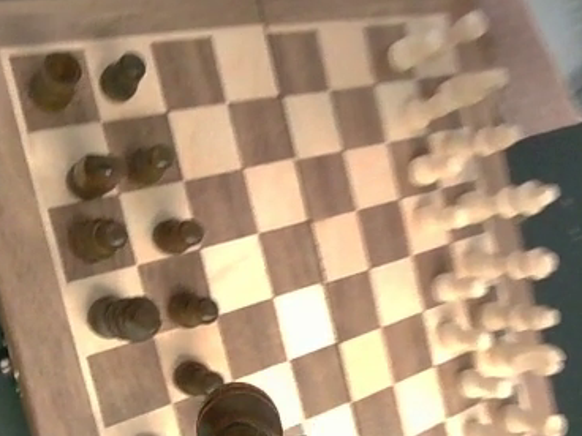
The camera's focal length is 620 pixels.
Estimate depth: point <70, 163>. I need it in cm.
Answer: That's 24.8 cm.
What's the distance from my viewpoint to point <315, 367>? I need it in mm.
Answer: Roughly 296 mm from the viewpoint.
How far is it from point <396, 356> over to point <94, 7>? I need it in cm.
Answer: They're about 21.9 cm apart.
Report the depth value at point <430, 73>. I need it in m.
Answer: Maybe 0.353 m.
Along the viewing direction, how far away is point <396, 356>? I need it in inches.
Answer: The camera is 12.7 in from point <396, 356>.
